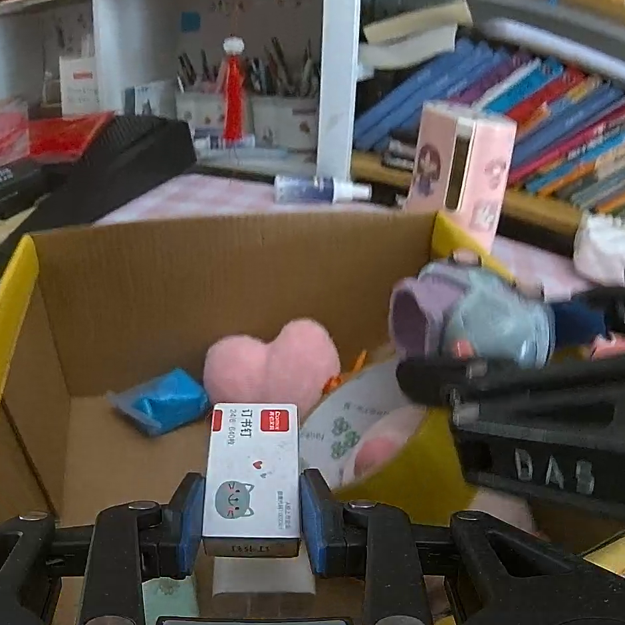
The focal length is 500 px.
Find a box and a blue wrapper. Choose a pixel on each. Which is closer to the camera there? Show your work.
Box: at (252, 457), depth ~ 14.6 cm
Blue wrapper: at (171, 401), depth ~ 27.9 cm
Depths: 14.6 < 27.9
Answer: box
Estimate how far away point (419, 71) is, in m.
0.542
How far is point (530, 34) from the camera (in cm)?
42.1
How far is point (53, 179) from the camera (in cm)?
54.7
